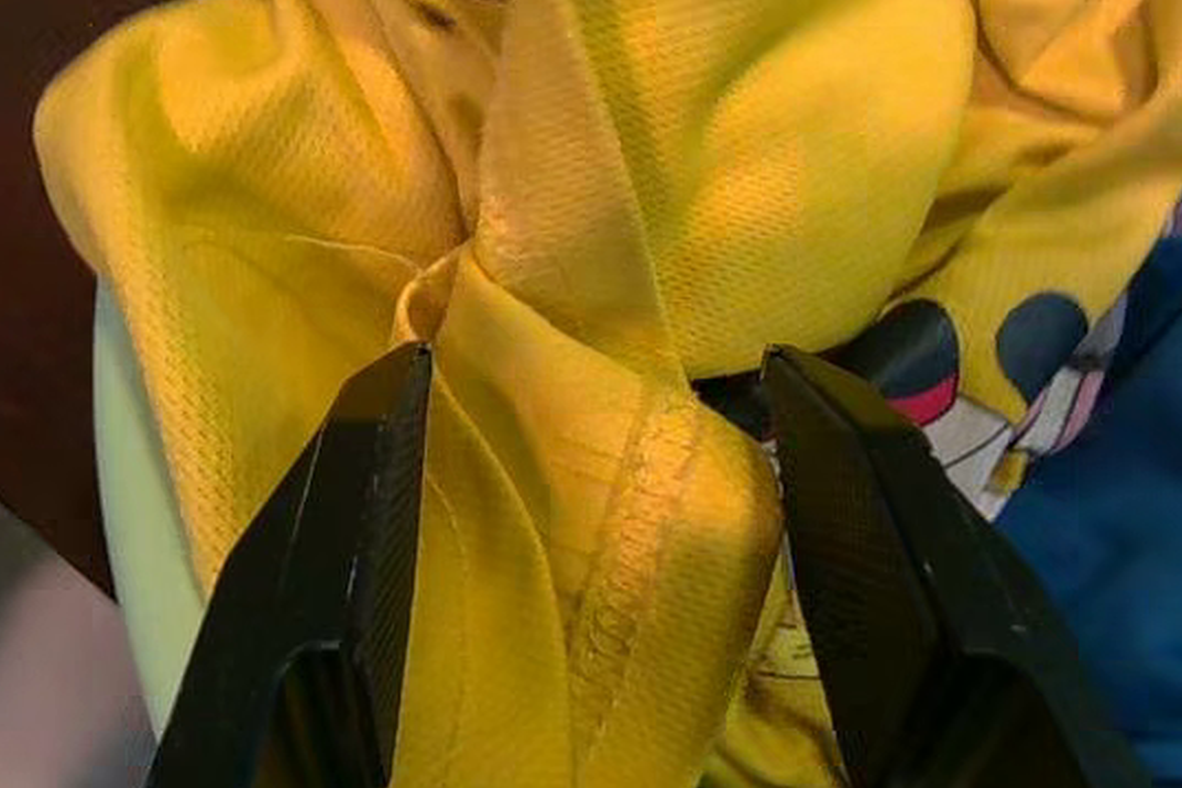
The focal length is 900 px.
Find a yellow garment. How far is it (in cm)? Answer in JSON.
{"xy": [650, 62], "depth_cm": 10.7}
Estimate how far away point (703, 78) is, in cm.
11.1
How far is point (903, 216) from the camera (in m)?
0.12
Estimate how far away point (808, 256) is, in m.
0.12
